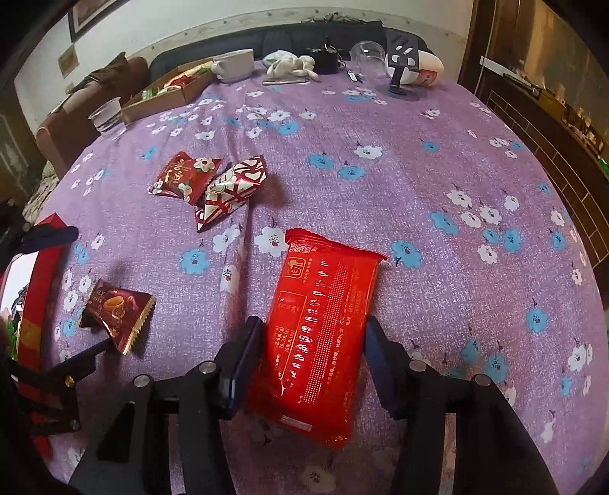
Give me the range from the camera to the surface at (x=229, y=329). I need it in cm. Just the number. 12.2
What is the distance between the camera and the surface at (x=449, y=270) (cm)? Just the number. 14.2
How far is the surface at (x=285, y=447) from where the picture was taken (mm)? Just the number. 92
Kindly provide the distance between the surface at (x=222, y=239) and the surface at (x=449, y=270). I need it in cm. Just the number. 16.1
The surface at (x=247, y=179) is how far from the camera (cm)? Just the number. 15.4
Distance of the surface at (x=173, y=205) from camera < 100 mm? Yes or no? no
